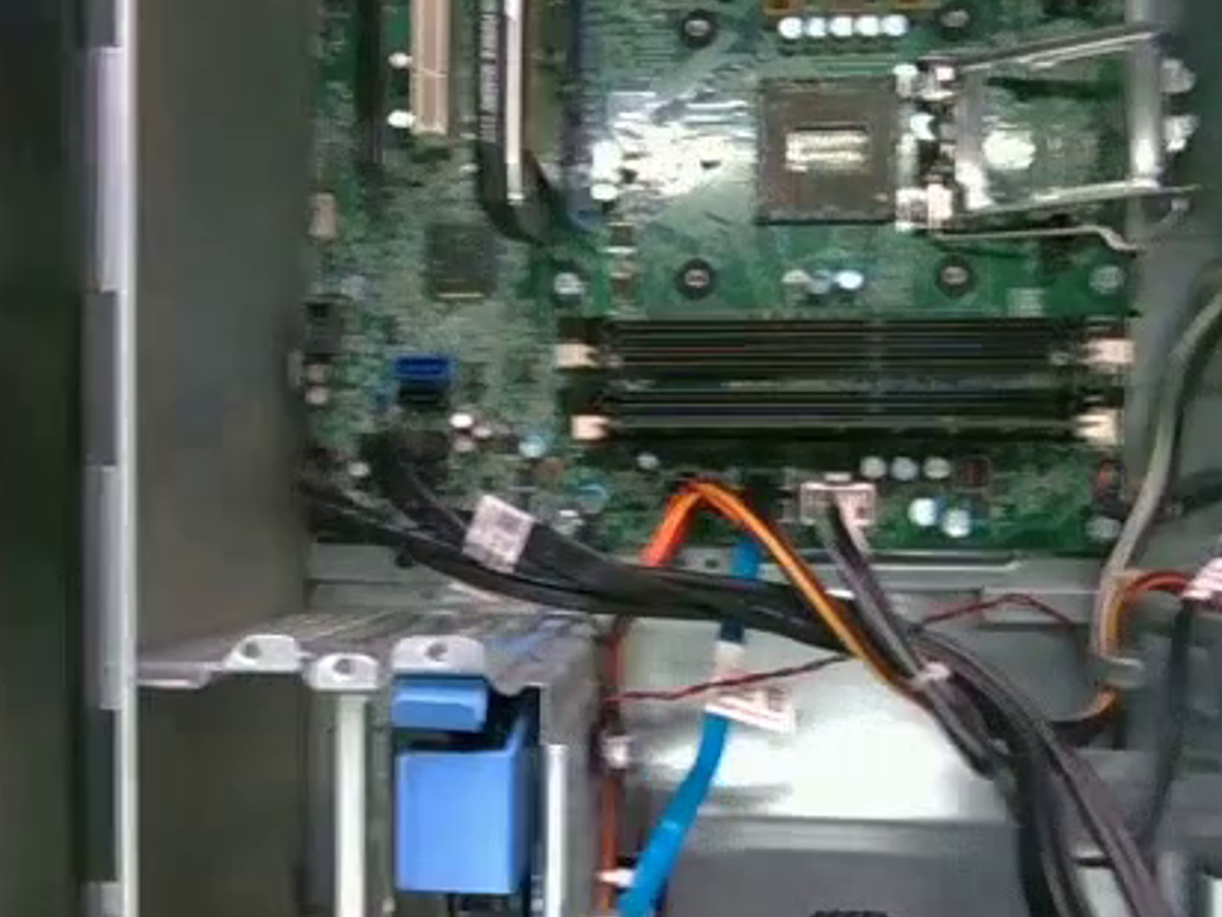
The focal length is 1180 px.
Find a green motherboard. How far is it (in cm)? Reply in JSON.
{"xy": [665, 221], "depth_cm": 35.5}
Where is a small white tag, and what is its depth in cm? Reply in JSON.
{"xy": [499, 526], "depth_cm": 28.7}
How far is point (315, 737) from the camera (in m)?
0.381
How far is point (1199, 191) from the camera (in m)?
0.308
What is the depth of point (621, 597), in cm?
29.4
